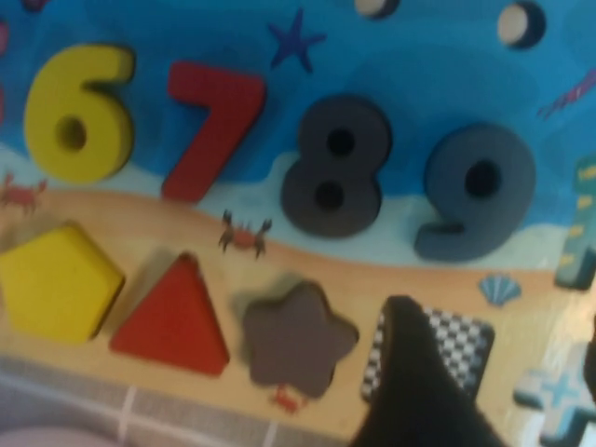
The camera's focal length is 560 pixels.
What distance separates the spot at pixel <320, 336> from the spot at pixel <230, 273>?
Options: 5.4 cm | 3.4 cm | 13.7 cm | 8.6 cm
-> 3.4 cm
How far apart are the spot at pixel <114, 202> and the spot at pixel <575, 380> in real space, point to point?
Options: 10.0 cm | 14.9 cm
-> 14.9 cm
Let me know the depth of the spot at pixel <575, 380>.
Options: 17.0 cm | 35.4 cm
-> 17.0 cm
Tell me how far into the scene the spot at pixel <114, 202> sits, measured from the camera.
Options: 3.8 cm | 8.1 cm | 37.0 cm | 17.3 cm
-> 17.3 cm
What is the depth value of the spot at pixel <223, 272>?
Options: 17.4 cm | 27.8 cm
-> 17.4 cm
